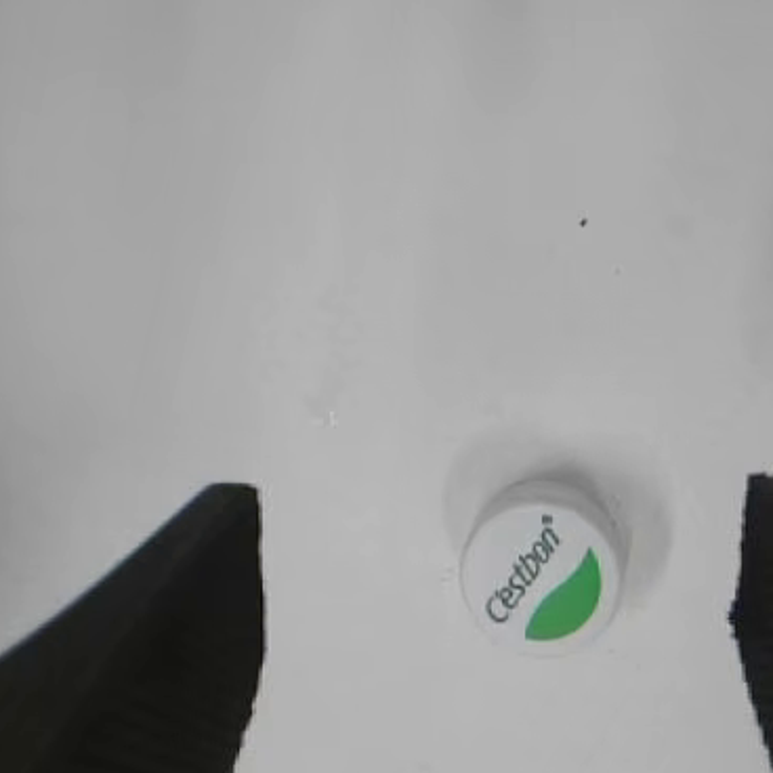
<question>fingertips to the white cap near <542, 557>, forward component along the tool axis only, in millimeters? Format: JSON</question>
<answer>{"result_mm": 79}</answer>
